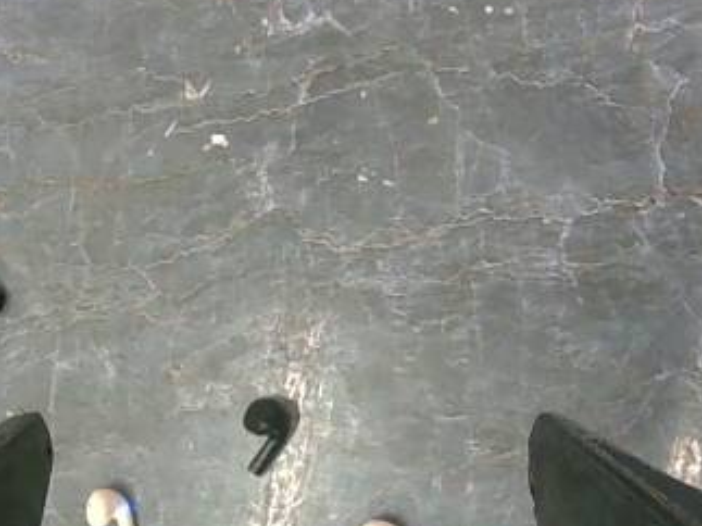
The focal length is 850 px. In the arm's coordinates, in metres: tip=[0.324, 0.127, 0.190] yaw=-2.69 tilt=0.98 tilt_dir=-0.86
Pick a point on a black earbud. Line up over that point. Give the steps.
Black earbud: at (270, 418)
Spot straight below the gripper: (459, 400)
Offset right in the picture ≈ -0.071 m
Offset up in the picture ≈ -0.008 m
Picture right, in the arm's axes = (cos(yaw), sin(yaw)) = (cos(-2.69), sin(-2.69)) = (-0.900, -0.436)
Picture up, in the arm's axes = (-sin(yaw), cos(yaw)) = (0.436, -0.900)
Move = offset right * picture right + offset up * picture up = -0.071 * (-0.900, -0.436) + (-0.008) * (0.436, -0.900) = (0.060, 0.038) m
Target = tip + move = (0.324, 0.127) + (0.060, 0.038) = (0.384, 0.165) m
Length of the move = sqrt(0.060^2 + 0.038^2) = 0.071 m
Lined up before the move (within 0.02 m)? 0.071 >= 0.02, so no
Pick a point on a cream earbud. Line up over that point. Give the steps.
Cream earbud: at (107, 505)
Spot straight below the gripper: (459, 400)
Offset right in the picture ≈ -0.146 m
Offset up in the picture ≈ -0.045 m
Picture right, in the arm's axes = (cos(yaw), sin(yaw)) = (cos(-2.69), sin(-2.69)) = (-0.900, -0.436)
Picture up, in the arm's axes = (-sin(yaw), cos(yaw)) = (0.436, -0.900)
Move = offset right * picture right + offset up * picture up = -0.146 * (-0.900, -0.436) + (-0.045) * (0.436, -0.900) = (0.112, 0.104) m
Target = tip + move = (0.324, 0.127) + (0.112, 0.104) = (0.436, 0.231) m
Length of the move = sqrt(0.112^2 + 0.104^2) = 0.153 m
Lined up before the move (within 0.02 m)? 0.153 >= 0.02, so no
